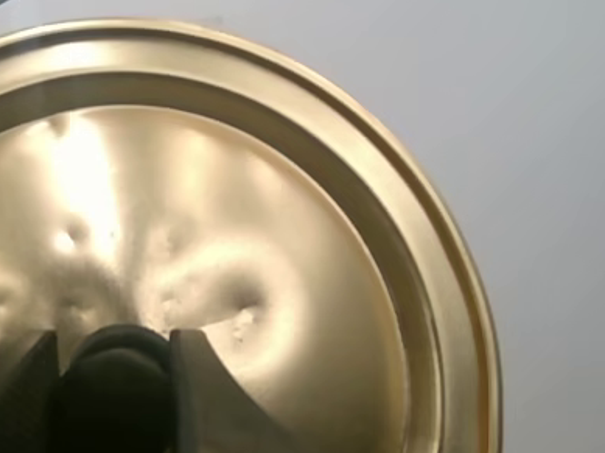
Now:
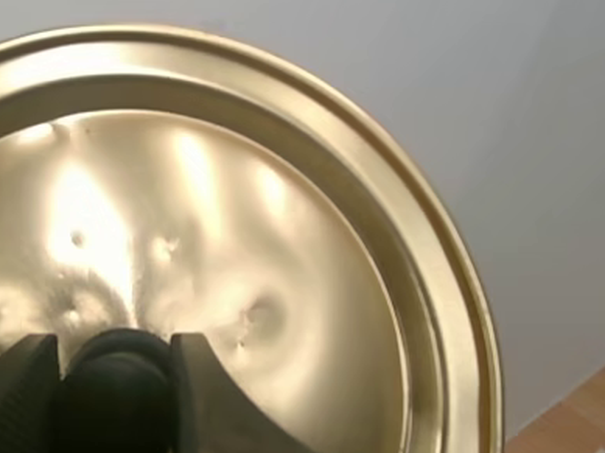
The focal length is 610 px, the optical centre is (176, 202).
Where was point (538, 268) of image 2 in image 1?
out of view
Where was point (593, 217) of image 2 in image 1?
out of view
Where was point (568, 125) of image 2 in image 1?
out of view
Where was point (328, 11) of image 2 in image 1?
[514, 275]
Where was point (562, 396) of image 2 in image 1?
out of view
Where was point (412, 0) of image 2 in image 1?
out of view
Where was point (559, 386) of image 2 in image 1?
out of view
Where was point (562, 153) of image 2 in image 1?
out of view
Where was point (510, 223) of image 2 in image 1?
out of view
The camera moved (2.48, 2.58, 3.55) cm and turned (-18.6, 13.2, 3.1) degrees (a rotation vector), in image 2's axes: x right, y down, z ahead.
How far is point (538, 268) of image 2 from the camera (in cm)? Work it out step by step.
Match in image 1: out of view, so can't triangulate
Depth: about 53.3 cm
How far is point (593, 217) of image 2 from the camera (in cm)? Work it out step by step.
Match in image 1: out of view, so can't triangulate
Depth: about 53.3 cm
